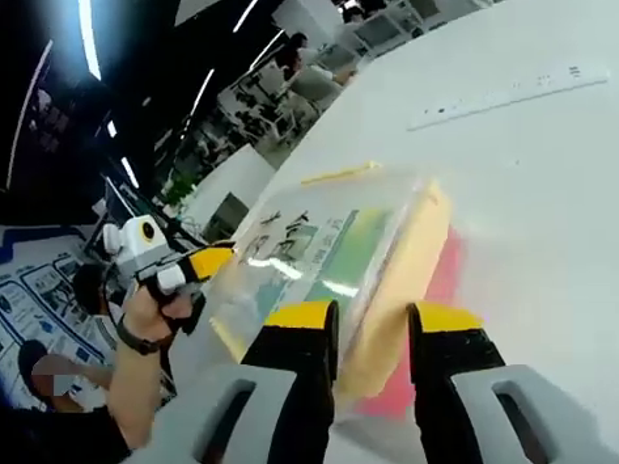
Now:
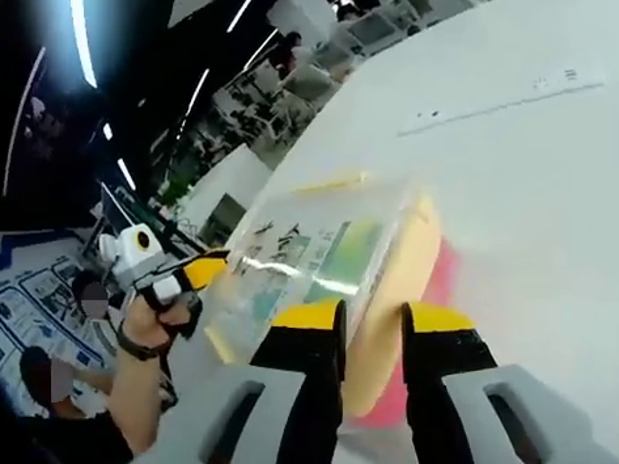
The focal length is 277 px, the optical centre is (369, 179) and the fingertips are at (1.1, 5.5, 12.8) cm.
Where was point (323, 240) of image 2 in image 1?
[331, 228]
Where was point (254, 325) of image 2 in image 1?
[258, 317]
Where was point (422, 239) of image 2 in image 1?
[430, 224]
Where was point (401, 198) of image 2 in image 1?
[412, 180]
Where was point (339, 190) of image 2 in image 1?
[348, 178]
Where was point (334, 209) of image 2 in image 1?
[343, 196]
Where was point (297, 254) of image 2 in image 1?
[304, 245]
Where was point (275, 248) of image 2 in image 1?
[283, 235]
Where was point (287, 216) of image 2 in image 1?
[294, 206]
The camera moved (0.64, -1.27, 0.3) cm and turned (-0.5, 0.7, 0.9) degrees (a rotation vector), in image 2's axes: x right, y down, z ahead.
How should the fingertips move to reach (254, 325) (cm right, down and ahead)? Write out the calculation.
Match in image 1: (258, 317)
Lens distortion: too large to triangulate
Estimated depth ≈ 16.5 cm
Right of the camera ≈ -8.2 cm
Down from the camera ≈ 10.5 cm
From the fingertips = (right, down, depth) - fingertips = (-8.2, 10.5, 16.5) - (1.1, 5.5, 12.8) = (-9.3, 5.0, 3.7) cm
Between the fingers? no
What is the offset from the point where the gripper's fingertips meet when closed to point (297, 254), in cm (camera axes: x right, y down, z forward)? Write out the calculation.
Match in image 1: (304, 245)
Lens distortion: too large to triangulate
Estimated depth ≈ 18.4 cm
Right of the camera ≈ -5.0 cm
Down from the camera ≈ 5.3 cm
From the fingertips = (right, down, depth) - fingertips = (-5.0, 5.3, 18.4) - (1.1, 5.5, 12.8) = (-6.1, -0.2, 5.6) cm
Between the fingers? no
